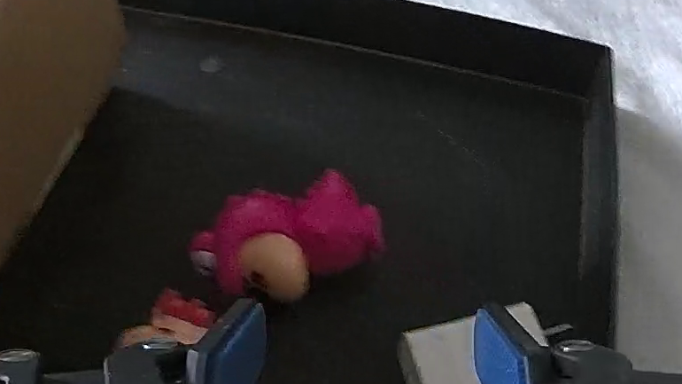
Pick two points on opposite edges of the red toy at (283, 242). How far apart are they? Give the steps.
Actual size ≈ 6.6 cm
Endpoints: (197, 266), (379, 216)
Size in pixels = √((379 - 197)² + (266 - 216)²) = 189 px
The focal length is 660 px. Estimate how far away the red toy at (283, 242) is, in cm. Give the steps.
Distance from the camera = focal length · actual size / size in pixels = 660 · 6.6 / 189 = 23.0 cm
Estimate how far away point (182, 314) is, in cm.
20.9
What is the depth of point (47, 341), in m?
0.215
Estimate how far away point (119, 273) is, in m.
0.238
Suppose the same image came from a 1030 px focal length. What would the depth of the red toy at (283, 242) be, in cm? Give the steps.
Distance from the camera = focal length · actual size / size in pixels = 1030 · 6.6 / 189 = 36.0 cm
